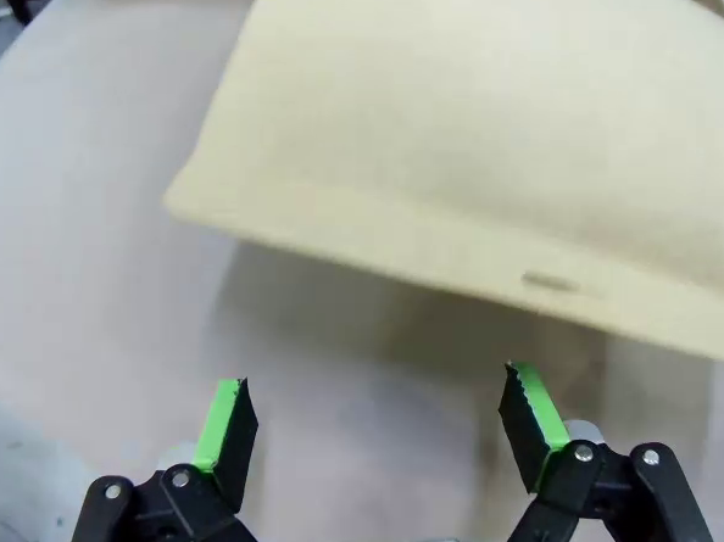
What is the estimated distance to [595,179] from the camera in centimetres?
11.7

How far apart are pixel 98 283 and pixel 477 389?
18.6 cm

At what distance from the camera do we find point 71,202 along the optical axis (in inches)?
8.27

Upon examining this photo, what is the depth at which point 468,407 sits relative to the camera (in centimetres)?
17.4

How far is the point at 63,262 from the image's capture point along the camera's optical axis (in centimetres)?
19.8

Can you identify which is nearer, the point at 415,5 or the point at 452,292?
the point at 415,5

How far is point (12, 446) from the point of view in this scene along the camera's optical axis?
0.533 feet

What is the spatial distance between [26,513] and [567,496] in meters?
0.236

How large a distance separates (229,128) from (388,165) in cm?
5.3

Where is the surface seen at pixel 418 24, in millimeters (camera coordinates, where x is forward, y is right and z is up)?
(138, 20, 86)

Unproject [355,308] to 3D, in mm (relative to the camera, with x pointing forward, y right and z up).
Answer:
(189, -3, -16)

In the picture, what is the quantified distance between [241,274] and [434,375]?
3.76 inches

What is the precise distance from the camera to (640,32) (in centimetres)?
13.4

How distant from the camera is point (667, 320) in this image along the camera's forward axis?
4.03 inches

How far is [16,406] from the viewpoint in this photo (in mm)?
170

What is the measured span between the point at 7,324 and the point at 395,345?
0.679ft

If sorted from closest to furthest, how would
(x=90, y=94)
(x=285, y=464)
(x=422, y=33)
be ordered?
(x=422, y=33) < (x=285, y=464) < (x=90, y=94)

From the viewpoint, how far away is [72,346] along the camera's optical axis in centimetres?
18.2

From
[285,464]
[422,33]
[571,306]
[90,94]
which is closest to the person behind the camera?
[571,306]

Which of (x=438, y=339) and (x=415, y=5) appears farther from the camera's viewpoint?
(x=438, y=339)

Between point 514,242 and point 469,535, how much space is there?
12.1cm

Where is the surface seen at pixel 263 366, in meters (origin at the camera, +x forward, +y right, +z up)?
(0.180, -0.041, -0.040)

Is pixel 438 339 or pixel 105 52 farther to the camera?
pixel 105 52
